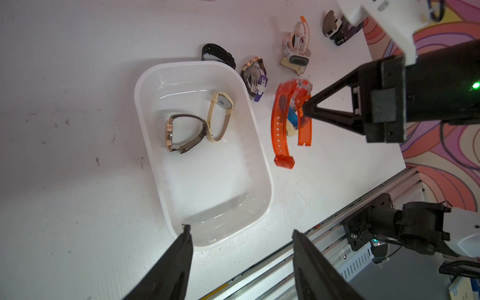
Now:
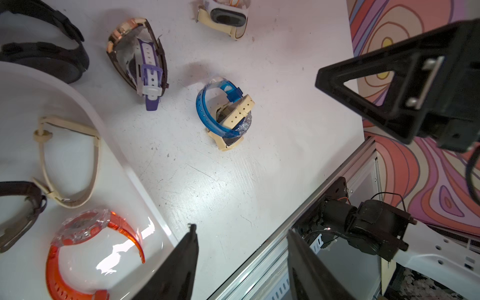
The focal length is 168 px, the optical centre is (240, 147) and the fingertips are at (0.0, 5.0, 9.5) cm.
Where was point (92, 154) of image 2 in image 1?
[223, 118]
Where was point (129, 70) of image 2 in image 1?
[248, 81]
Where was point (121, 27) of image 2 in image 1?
[251, 60]
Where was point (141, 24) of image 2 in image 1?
[260, 59]
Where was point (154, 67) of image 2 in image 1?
[264, 77]
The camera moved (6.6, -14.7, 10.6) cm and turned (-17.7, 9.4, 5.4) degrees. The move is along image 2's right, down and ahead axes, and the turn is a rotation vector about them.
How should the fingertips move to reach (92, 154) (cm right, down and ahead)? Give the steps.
Same point in image 1: (223, 118)
Lens distortion: small
Corrected for the turn = (223, 118) rotated by (17.7, -9.4, -5.4) degrees = (185, 61)
Shift in x = 185 - 92 = 93 px
Pixels from centre = 185 - 240 = -55 px
Depth = (focal length * move right - pixels from centre * move ahead) / shift = (168 * 6.6 - (-55) * 10.6) / 93 = (1108.8 - (-583)) / 93 = 1691.8 / 93 = 18.2 cm
Right of the camera ~ -16.2 cm
Down from the camera ~ 0.7 cm
Offset = (right, down, depth) - fingertips = (-16.2, 0.7, 18.2) - (0.0, 5.0, 9.5) = (-16.2, -4.3, 8.7) cm
Would the fingertips close on that exact spot? no
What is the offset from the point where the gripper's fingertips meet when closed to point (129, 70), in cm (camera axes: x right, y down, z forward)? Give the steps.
Same point in image 1: (248, 81)
Lens distortion: small
Corrected for the turn = (248, 81) rotated by (17.7, -9.4, -5.4) degrees = (209, 10)
Shift in x = 209 - 129 = 80 px
Pixels from centre = 209 - 240 = -31 px
Depth = (focal length * move right - pixels from centre * move ahead) / shift = (168 * 6.6 - (-31) * 10.6) / 80 = (1108.8 - (-328.6)) / 80 = 1437.4 / 80 = 18.0 cm
Right of the camera ~ -12.0 cm
Down from the camera ~ -7.8 cm
Offset = (right, down, depth) - fingertips = (-12.0, -7.8, 18.0) - (0.0, 5.0, 9.5) = (-12.0, -12.8, 8.5) cm
Would the fingertips close on that exact spot? no
